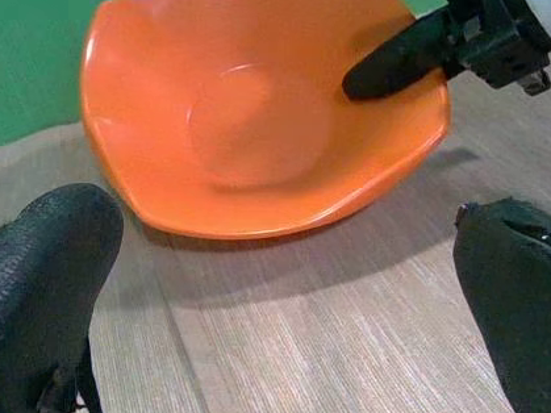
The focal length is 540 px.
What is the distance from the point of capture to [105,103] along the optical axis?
0.953 feet

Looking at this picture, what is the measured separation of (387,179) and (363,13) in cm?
12.3

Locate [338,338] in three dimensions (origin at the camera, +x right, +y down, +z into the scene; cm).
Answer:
(2.6, 5.6, 23.3)

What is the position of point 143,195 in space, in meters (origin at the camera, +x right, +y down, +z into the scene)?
(-0.063, -0.005, 0.252)

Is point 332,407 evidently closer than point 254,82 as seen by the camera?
Yes

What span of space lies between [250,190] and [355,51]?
0.109 m

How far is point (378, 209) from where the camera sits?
286 millimetres

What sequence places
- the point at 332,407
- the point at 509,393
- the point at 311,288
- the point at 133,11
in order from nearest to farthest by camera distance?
the point at 509,393 < the point at 332,407 < the point at 311,288 < the point at 133,11

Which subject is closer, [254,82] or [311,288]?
[311,288]

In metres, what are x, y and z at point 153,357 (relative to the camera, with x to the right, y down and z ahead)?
(-0.054, 0.066, 0.236)

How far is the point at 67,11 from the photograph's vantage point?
1.124 ft

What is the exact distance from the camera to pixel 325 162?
0.301 m

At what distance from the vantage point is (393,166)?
0.819ft

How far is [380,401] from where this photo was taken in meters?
0.211

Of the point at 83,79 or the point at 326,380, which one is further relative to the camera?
the point at 83,79

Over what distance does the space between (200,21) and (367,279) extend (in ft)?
0.652

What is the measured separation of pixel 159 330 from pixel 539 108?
25.7 cm

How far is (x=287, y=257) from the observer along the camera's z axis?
10.62 inches

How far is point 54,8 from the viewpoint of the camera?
33.8 centimetres

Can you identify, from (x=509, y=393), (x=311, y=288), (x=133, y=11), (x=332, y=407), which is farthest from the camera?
(x=133, y=11)

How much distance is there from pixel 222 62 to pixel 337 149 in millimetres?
106

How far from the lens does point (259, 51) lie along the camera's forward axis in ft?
1.148
